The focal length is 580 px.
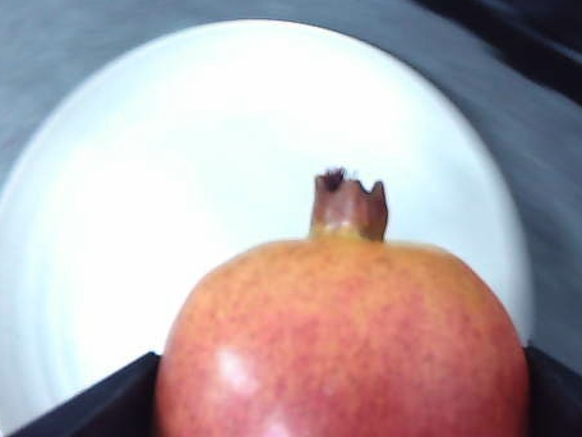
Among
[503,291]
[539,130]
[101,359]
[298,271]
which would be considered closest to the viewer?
[298,271]

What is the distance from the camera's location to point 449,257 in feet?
0.36

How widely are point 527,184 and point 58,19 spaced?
224 millimetres

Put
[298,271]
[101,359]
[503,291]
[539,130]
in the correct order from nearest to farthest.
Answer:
[298,271]
[503,291]
[539,130]
[101,359]

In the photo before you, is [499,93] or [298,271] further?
[499,93]

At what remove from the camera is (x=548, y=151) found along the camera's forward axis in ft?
0.70

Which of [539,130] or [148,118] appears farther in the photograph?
[148,118]

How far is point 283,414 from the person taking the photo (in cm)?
8.8

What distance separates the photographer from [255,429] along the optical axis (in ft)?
0.29

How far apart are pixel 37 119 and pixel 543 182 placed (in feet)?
0.72

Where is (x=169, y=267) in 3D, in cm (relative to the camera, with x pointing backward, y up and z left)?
(-24.1, -2.0, 5.0)

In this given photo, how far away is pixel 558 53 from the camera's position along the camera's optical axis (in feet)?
0.66

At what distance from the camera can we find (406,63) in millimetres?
237

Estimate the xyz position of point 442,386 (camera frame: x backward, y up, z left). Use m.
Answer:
(-0.090, -0.027, -0.024)

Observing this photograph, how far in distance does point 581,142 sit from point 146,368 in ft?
0.58

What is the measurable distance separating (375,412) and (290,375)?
14 mm

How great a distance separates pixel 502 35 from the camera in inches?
8.50

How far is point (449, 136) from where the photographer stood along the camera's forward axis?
20.0cm

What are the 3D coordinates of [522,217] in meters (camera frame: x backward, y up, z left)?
(-0.212, 0.000, -0.087)

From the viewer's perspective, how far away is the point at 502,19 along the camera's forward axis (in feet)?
0.69

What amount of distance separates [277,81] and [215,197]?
0.177 feet

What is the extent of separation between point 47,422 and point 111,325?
0.15 metres

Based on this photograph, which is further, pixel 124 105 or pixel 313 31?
pixel 124 105
